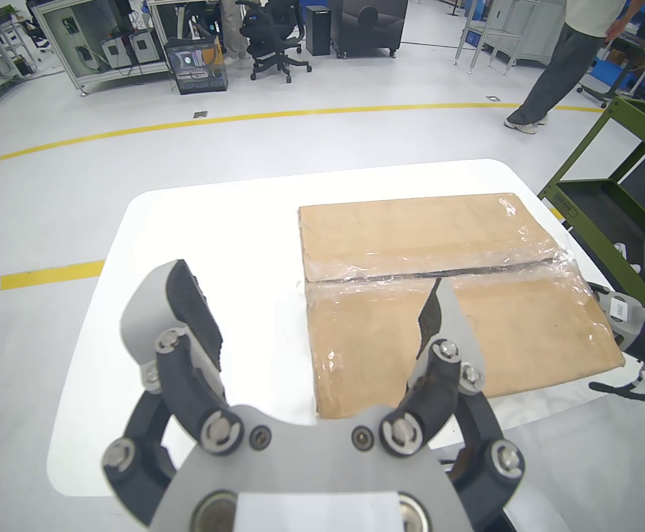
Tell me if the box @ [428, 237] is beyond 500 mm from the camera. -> no
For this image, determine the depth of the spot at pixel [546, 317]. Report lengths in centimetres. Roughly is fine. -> Roughly 21 cm.
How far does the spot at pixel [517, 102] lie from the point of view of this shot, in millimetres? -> Close to 2429 mm.
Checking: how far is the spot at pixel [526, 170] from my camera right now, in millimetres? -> Around 1754 mm.
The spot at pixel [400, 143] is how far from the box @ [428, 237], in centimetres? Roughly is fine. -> About 199 cm, straight-line.
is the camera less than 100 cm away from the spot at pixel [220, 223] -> yes
